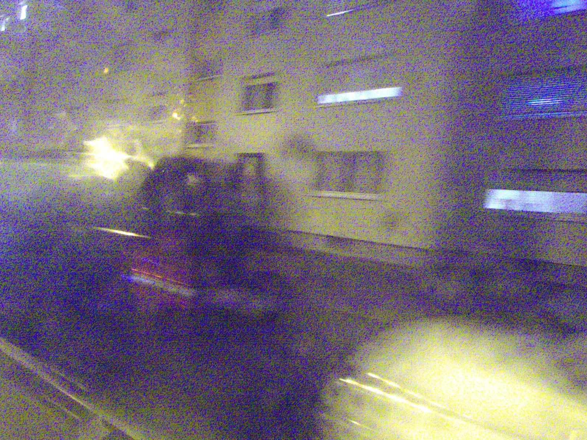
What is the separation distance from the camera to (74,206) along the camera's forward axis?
292 cm

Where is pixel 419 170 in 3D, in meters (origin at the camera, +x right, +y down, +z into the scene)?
(3.39, -1.28, 9.78)

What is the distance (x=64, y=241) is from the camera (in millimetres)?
2811

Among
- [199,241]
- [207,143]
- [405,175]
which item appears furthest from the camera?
[207,143]

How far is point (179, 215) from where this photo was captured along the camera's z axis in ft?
8.00

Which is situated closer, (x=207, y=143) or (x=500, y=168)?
(x=500, y=168)

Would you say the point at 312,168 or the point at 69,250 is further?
the point at 312,168

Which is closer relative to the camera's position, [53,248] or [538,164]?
[53,248]

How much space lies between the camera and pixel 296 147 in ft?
39.9

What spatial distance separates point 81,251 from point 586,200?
40.5 ft

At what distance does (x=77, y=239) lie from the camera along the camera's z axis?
2801 mm

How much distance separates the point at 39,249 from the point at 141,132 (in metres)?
16.1

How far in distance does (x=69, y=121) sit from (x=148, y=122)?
8.83 m

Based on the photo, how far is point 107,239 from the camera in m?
2.58

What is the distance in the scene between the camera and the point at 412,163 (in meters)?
9.90

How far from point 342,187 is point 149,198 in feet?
31.6

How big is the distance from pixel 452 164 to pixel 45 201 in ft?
34.4

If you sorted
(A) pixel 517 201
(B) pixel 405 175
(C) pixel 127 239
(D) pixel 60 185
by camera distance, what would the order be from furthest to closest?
(A) pixel 517 201
(B) pixel 405 175
(D) pixel 60 185
(C) pixel 127 239

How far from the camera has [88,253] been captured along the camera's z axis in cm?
265

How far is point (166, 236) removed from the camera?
2.40m

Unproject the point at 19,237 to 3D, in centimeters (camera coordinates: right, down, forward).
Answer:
(-233, 14, 310)

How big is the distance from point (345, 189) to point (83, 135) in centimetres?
1706

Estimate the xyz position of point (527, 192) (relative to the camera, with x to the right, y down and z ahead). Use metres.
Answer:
(7.07, -0.79, 10.89)
